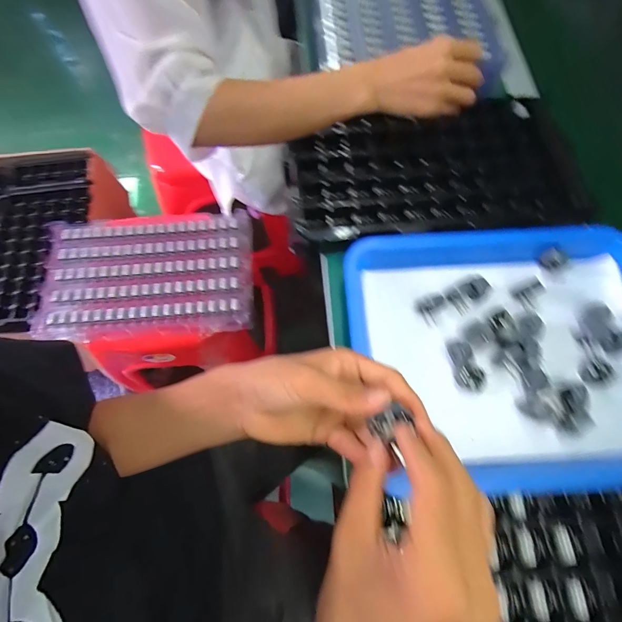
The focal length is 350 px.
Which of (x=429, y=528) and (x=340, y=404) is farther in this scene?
(x=340, y=404)

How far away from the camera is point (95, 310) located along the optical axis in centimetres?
62.4

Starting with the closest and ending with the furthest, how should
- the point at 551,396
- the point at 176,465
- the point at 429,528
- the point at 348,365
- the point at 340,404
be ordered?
the point at 429,528, the point at 340,404, the point at 348,365, the point at 551,396, the point at 176,465

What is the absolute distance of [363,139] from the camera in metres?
0.459

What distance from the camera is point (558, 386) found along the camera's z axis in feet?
1.158

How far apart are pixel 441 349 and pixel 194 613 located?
0.382 m

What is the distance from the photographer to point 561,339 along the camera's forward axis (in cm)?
37.6

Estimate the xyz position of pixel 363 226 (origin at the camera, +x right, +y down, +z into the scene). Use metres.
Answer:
(0.062, -0.100, 0.415)

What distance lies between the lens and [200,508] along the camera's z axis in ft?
1.363

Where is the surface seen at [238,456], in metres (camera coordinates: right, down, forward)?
(-0.094, 0.187, 0.450)

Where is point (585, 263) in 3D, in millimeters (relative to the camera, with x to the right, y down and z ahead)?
(322, -56, 410)

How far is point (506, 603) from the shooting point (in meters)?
0.290

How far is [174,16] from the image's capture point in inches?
13.87

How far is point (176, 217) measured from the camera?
2.321 ft

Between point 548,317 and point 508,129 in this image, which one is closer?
point 548,317

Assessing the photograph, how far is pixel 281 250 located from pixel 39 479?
0.858m

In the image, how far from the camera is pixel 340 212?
16.76 inches

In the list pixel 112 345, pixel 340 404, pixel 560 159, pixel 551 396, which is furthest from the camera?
pixel 112 345

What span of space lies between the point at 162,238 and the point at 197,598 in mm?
562

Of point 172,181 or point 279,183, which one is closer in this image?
point 279,183

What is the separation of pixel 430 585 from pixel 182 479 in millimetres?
338

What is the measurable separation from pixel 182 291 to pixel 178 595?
1.434 feet

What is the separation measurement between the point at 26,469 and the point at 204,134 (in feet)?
1.160
